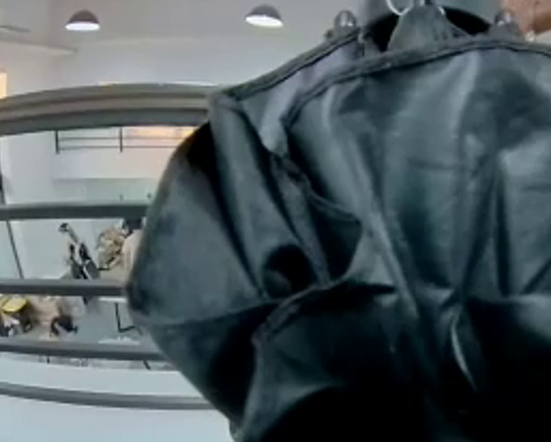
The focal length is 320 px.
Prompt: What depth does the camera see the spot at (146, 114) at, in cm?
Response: 65.5

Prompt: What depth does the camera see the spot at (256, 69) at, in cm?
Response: 582.3

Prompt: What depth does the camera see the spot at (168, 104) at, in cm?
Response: 64.4

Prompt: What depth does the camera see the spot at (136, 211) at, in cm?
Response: 72.4

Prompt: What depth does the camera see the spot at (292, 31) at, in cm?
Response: 535.7

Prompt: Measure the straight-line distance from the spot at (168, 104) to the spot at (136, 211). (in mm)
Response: 222

